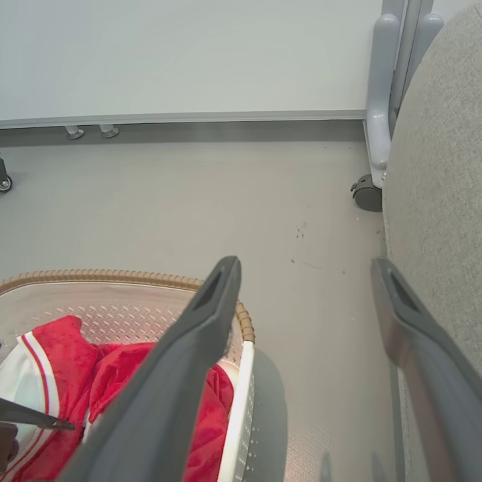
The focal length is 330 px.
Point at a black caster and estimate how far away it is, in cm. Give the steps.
Location: (366, 196)
Opposite edges: (359, 179), (376, 212)
Apparent span = √((376 - 359)² + (212 - 179)²) = 37 px
Actual span ≈ 6.1 cm
Depth = focal length × actual span / apparent span = 330 × 6.1 / 37 = 54.4 cm
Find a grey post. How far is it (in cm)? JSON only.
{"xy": [383, 86], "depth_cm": 56.7}
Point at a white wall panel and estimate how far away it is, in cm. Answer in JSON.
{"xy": [132, 54], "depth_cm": 56.9}
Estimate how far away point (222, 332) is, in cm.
8.7
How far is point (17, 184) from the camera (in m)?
0.67
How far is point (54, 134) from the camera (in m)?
0.78
